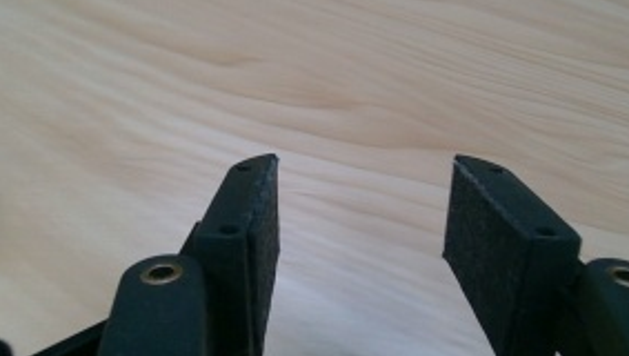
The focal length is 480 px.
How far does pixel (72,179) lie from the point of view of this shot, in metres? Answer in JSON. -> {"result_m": 0.165}
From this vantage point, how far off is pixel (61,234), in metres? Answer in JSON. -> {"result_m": 0.151}
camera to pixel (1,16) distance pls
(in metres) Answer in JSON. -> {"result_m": 0.224}
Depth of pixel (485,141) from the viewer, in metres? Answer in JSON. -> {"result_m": 0.187}
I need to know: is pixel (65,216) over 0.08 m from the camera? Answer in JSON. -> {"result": true}
